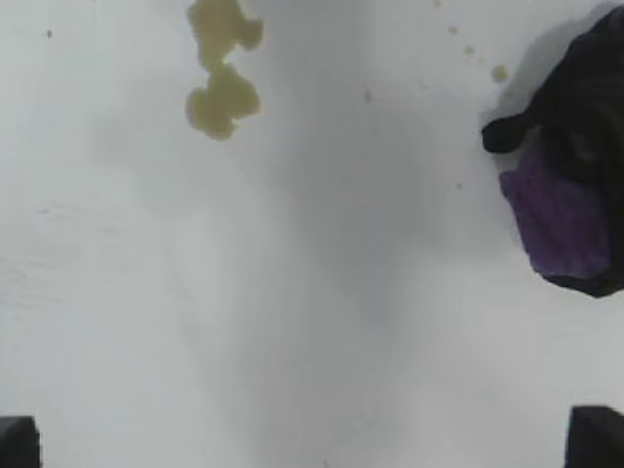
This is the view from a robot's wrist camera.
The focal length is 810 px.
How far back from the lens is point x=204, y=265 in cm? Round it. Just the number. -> 37
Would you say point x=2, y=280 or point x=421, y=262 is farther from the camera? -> point x=2, y=280
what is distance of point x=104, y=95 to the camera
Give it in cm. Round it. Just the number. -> 39
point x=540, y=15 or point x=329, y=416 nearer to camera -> point x=540, y=15
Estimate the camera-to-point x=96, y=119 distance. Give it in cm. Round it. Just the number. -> 39
